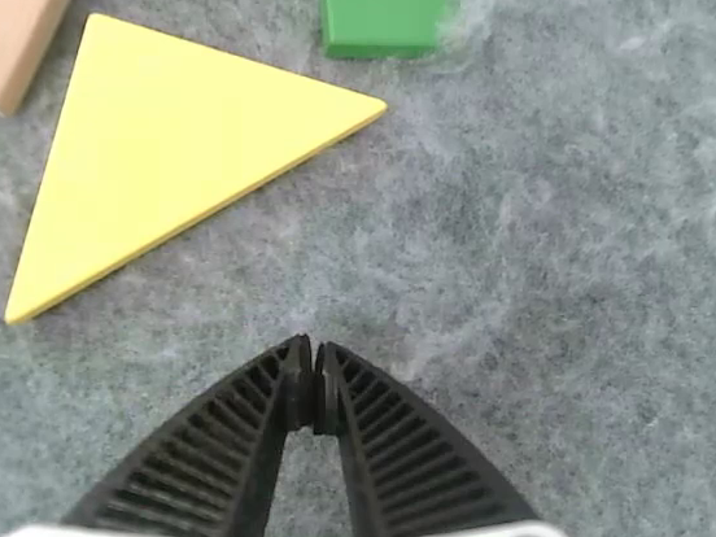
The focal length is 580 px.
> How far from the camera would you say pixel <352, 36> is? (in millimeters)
The z-distance from the camera to pixel <352, 36> is 142 mm.
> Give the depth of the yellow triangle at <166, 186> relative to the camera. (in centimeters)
From the viewpoint of this photo, the yellow triangle at <166, 186> is 12.8 cm away.
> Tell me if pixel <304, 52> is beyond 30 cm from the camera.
No.
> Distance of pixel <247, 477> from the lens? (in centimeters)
From the viewpoint of this photo, pixel <247, 477> is 8.9 cm away.
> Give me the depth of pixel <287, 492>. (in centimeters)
The estimated depth of pixel <287, 492> from the camera is 13.6 cm.
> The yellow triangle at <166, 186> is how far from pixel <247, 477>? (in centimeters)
distance from pixel <247, 477> to the yellow triangle at <166, 186> is roughly 6.8 cm
